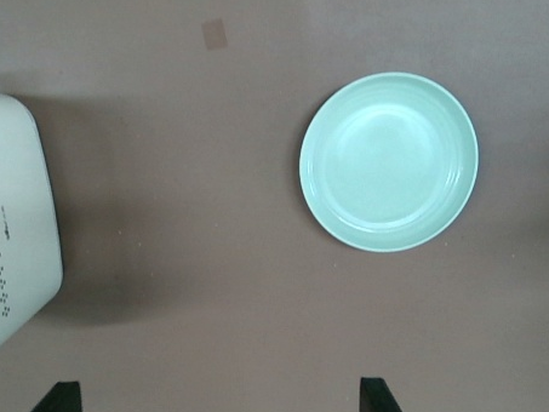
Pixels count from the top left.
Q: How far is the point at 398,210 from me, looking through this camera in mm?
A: 556 mm
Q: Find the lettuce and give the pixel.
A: not found
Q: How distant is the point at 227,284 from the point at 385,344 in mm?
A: 216 mm
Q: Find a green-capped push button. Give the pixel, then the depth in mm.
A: no green-capped push button in this image
